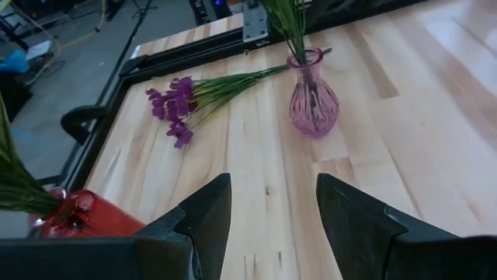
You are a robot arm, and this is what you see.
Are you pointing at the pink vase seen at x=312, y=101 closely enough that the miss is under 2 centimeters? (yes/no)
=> No.
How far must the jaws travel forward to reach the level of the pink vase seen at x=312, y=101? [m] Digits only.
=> 0.187
